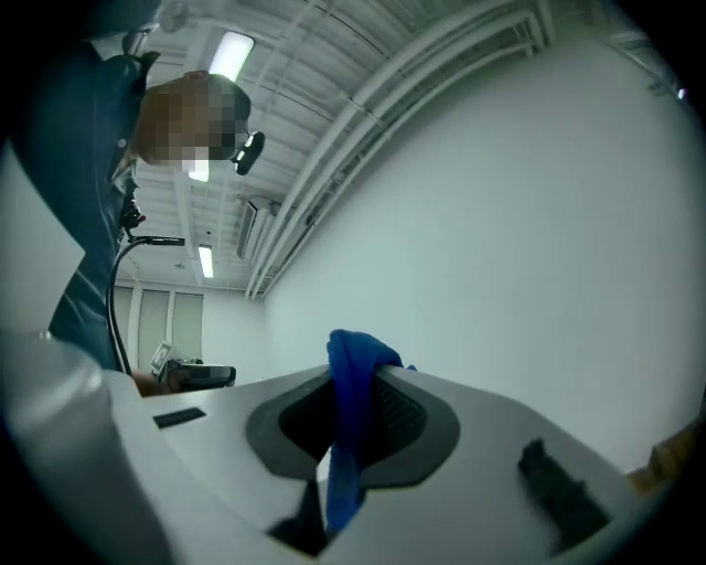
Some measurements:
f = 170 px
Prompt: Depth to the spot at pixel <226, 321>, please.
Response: 10.5 feet from the camera.

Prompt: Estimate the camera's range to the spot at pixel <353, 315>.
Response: Around 4.4 feet.

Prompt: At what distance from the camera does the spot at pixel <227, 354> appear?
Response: Estimated at 9.7 feet.

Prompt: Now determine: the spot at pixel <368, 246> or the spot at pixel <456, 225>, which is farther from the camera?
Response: Looks like the spot at pixel <368, 246>.

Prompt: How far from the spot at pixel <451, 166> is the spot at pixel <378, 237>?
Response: The distance is about 2.2 feet.

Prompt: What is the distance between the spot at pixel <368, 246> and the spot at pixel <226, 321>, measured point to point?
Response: Estimated: 12.5 feet.

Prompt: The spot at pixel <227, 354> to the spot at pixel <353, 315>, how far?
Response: Roughly 11.5 feet.

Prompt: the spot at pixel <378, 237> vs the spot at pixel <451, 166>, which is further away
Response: The more distant is the spot at pixel <378, 237>.

